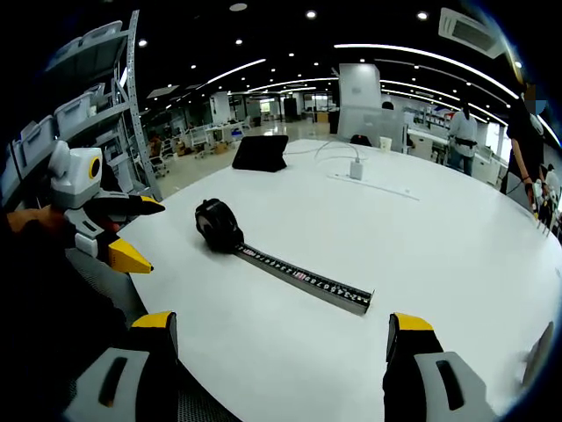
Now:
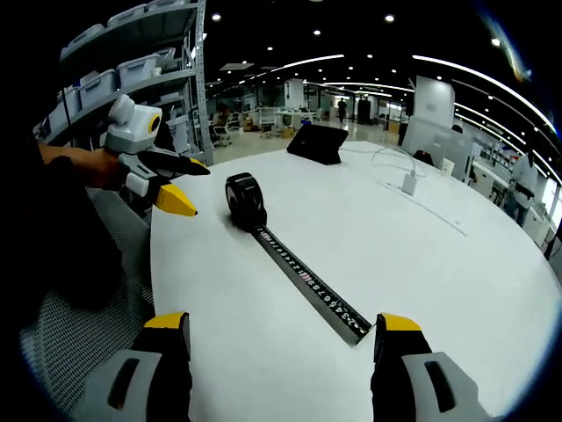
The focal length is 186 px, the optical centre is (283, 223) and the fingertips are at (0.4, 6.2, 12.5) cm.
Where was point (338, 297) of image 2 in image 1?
[335, 282]
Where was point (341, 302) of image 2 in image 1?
[339, 286]
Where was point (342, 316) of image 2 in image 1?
[345, 295]
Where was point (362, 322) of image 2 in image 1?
[362, 294]
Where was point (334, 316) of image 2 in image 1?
[337, 298]
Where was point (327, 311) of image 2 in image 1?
[331, 296]
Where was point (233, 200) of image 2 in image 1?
[208, 228]
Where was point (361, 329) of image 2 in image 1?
[364, 299]
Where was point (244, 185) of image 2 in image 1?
[217, 211]
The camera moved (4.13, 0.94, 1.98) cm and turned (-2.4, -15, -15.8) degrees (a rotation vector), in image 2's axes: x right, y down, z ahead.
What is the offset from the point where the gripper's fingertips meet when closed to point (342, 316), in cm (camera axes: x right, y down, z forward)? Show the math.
In image 1: (345, 295)
Lens distortion: too large to triangulate
Depth by eye: about 17.3 cm
Right of the camera: about 6.3 cm
Down from the camera: about 9.8 cm
Offset = (right, down, depth) - fingertips = (6.3, 9.8, 17.3) - (0.4, 6.2, 12.5) = (5.9, 3.6, 4.8) cm
Between the fingers? no
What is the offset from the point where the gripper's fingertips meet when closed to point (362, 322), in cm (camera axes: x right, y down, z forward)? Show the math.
In image 1: (362, 294)
Lens distortion: too large to triangulate
Depth by eye: about 16.3 cm
Right of the camera: about 8.2 cm
Down from the camera: about 10.3 cm
Offset = (right, down, depth) - fingertips = (8.2, 10.3, 16.3) - (0.4, 6.2, 12.5) = (7.8, 4.1, 3.8) cm
Between the fingers? no
